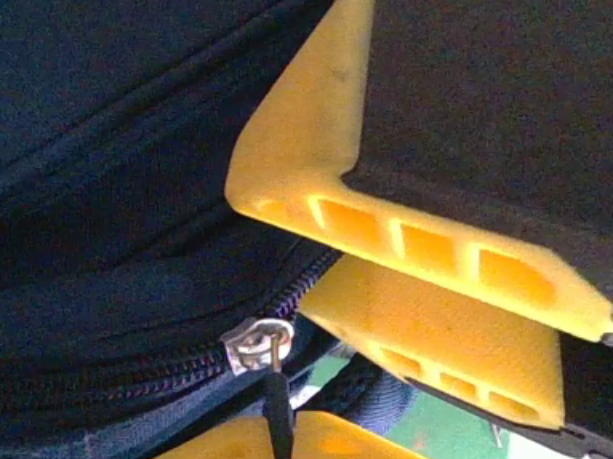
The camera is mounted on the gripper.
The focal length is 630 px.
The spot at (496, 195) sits 2.7 in from the camera.
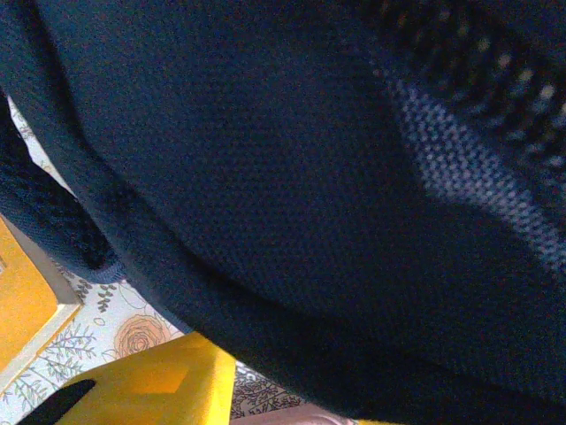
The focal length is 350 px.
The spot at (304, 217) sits 2.7 in from the camera.
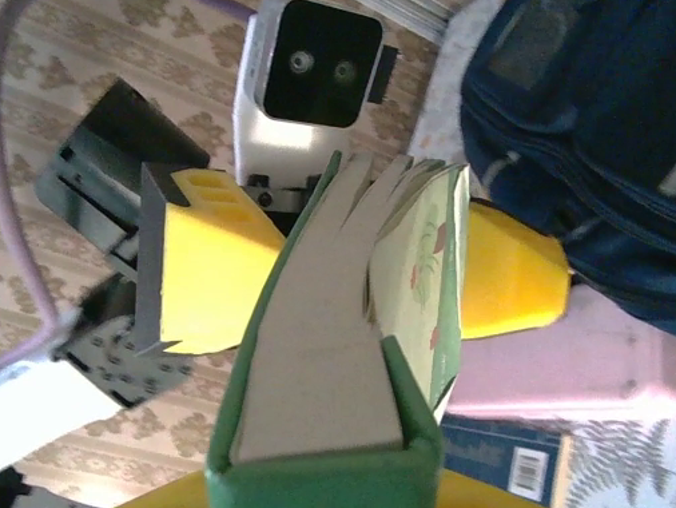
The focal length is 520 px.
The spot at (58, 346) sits 11.0 in from the camera.
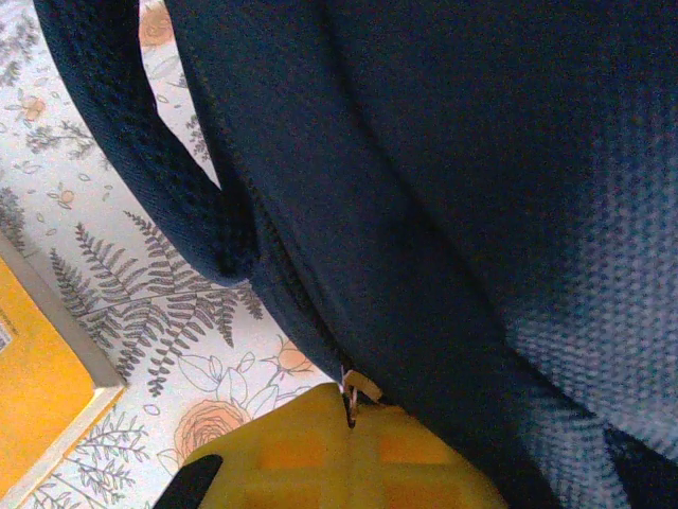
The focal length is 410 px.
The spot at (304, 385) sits 7.5 in from the camera.
